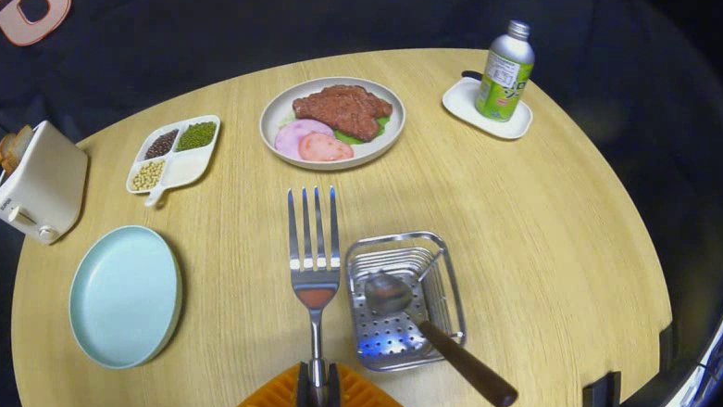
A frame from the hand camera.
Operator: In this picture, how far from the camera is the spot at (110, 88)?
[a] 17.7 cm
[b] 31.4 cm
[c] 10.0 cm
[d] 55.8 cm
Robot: [d]
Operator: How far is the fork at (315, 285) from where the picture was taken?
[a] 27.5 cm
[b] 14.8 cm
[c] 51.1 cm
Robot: [b]
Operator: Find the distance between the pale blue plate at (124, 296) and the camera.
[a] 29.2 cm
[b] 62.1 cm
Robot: [a]
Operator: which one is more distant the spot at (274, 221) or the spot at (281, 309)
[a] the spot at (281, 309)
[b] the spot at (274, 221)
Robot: [b]
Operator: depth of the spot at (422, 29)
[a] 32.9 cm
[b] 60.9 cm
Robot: [b]
